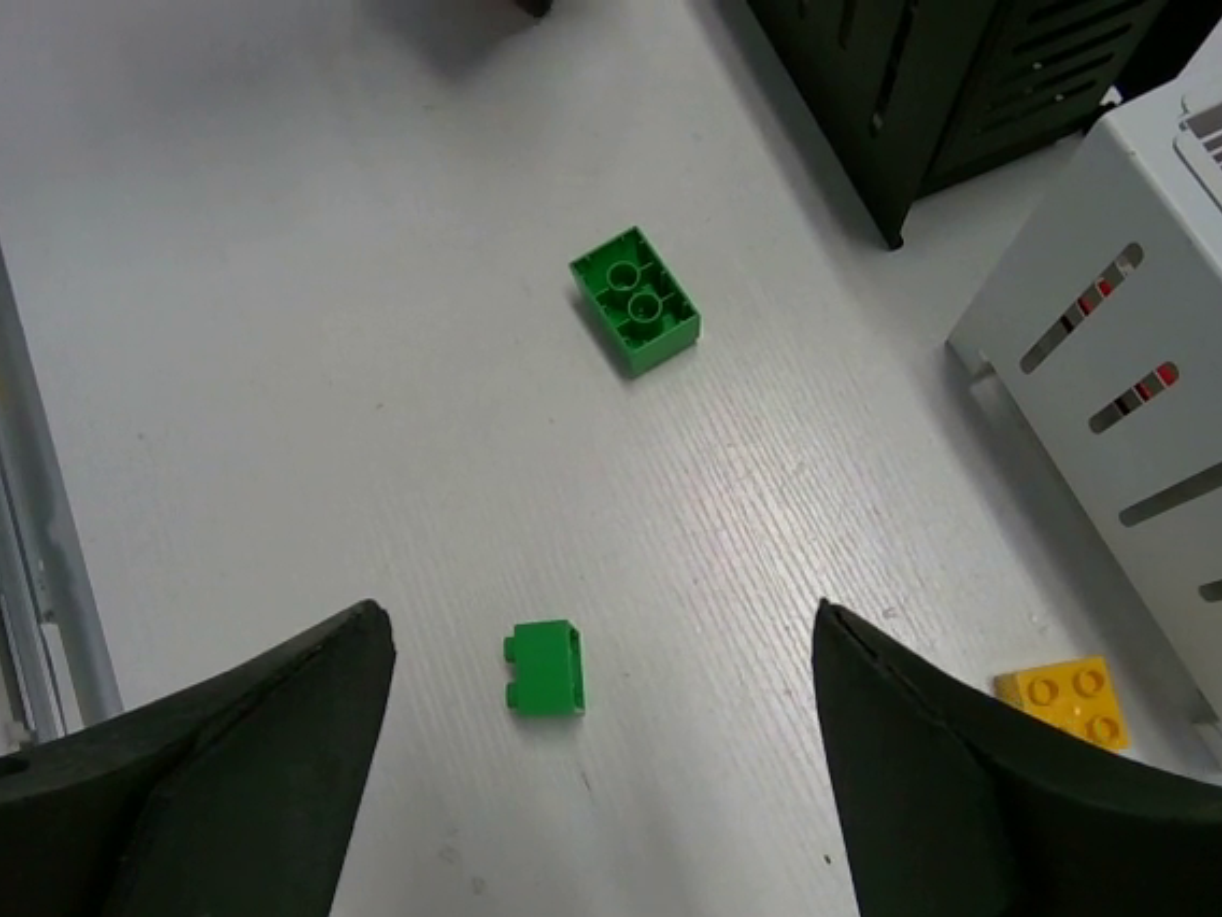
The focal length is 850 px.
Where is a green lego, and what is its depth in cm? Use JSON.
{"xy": [640, 302], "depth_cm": 33.2}
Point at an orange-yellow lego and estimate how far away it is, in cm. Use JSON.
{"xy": [1074, 698], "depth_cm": 28.7}
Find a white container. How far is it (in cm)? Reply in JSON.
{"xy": [1149, 317], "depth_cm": 23.0}
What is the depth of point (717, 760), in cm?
30.8
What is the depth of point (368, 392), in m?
0.35
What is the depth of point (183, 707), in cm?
9.5
